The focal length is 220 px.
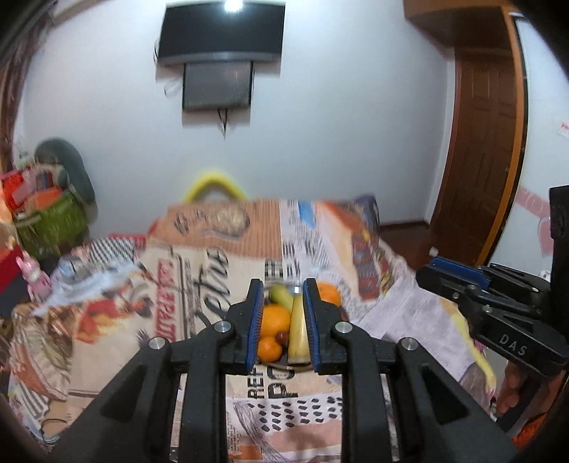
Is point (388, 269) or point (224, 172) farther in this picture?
point (224, 172)

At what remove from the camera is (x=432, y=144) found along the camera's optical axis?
5.373 ft

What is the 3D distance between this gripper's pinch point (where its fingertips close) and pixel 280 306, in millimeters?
225

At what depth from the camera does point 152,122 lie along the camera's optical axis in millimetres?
1012

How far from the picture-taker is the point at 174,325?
31.7 centimetres

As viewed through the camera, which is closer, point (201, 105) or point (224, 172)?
point (201, 105)

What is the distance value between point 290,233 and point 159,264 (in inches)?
14.11

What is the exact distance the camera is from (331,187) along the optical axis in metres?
1.564

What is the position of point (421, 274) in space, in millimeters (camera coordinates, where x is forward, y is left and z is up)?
(139, -102, -34)

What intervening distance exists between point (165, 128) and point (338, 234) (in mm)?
1151

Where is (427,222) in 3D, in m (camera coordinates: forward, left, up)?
(2.048, -1.572, 0.080)

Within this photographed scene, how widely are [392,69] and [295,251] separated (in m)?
1.666

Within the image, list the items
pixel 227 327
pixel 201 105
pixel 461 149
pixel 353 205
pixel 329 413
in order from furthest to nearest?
pixel 461 149 → pixel 201 105 → pixel 353 205 → pixel 329 413 → pixel 227 327

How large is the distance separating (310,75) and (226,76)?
0.535 m

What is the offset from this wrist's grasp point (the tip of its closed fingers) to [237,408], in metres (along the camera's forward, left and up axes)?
(0.083, 0.064, -0.203)

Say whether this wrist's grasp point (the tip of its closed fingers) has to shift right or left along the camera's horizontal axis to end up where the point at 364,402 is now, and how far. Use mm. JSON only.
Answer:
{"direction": "right", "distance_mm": 22}

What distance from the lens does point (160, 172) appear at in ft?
3.839

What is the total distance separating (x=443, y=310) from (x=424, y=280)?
0.377 metres

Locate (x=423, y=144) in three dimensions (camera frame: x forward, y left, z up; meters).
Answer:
(1.605, -1.262, 0.779)

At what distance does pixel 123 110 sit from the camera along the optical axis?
903 mm

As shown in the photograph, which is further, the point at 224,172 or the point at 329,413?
the point at 224,172

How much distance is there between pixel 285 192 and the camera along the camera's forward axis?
4.869 ft

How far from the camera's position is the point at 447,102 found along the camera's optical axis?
1.429 metres

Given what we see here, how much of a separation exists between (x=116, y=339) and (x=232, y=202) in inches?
21.05

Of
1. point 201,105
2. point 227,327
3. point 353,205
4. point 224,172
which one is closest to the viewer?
point 227,327

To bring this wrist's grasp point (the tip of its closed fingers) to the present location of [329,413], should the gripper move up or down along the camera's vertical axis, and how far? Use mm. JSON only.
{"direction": "down", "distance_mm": 210}

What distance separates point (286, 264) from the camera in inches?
20.20
